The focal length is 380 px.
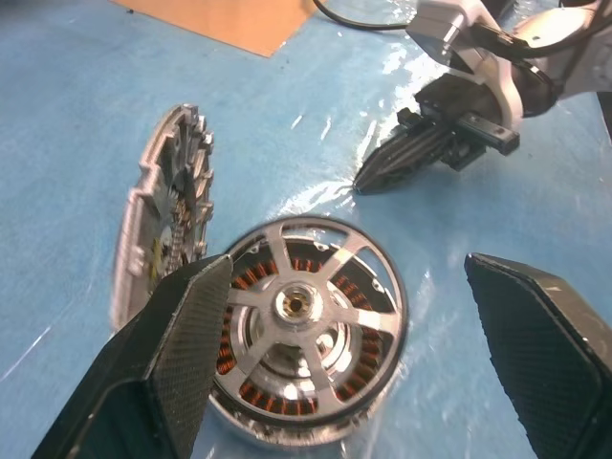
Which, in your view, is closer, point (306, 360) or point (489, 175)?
point (306, 360)

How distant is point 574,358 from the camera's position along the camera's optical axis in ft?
0.202

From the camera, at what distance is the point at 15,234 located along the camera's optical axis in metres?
0.201

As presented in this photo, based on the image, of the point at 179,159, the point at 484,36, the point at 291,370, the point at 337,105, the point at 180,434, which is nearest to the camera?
the point at 180,434

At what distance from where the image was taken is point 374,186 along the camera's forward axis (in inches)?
10.31

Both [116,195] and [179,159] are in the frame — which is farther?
[116,195]

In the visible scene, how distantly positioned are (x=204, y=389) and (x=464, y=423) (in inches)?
5.79

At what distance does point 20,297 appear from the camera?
0.182m

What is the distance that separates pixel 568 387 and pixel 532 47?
224mm

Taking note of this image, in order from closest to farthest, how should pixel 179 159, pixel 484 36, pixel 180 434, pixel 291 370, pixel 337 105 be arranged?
pixel 180 434
pixel 179 159
pixel 291 370
pixel 484 36
pixel 337 105

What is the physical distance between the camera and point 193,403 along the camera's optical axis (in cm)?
7.6

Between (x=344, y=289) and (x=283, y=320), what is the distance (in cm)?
3.3

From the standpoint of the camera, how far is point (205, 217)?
0.552 feet

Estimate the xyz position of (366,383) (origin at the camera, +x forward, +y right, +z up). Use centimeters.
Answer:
(15.7, 2.4, -6.3)

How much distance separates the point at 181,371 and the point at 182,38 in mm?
359

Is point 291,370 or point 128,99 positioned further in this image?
point 128,99

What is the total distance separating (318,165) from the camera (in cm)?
27.5

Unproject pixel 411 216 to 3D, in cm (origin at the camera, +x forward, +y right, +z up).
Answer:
(25.1, 6.9, 1.2)

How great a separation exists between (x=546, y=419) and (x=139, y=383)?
72mm

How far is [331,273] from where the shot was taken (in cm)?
17.9

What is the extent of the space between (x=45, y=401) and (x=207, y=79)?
0.255 m

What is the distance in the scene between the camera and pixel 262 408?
149 mm

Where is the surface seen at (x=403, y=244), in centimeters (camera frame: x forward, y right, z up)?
(23.6, 5.9, -0.7)
